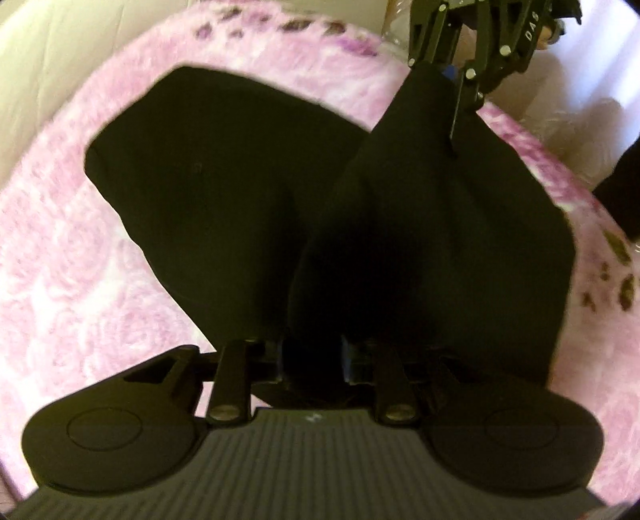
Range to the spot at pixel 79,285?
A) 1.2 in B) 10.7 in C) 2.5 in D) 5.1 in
B
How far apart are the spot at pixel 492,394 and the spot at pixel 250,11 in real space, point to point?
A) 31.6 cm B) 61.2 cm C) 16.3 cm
B
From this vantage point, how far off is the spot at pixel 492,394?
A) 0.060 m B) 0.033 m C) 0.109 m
A
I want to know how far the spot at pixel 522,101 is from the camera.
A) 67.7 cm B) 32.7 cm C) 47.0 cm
A
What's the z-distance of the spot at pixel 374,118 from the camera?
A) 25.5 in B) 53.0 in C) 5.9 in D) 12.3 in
D
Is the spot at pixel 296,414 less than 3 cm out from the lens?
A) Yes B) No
B
